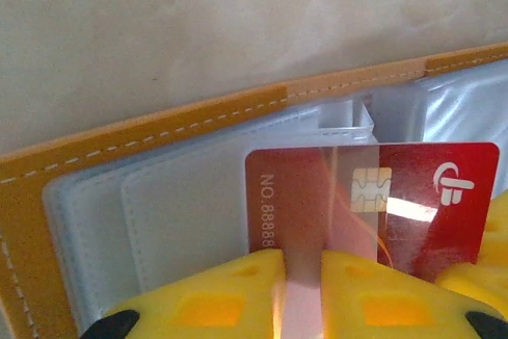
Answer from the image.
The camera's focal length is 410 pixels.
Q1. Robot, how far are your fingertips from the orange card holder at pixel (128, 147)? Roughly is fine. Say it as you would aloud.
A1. forty-eight millimetres

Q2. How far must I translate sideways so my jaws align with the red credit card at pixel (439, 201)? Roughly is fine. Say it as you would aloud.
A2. thirty millimetres right

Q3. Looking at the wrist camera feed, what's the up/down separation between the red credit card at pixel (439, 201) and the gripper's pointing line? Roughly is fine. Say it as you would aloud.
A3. seventeen millimetres up

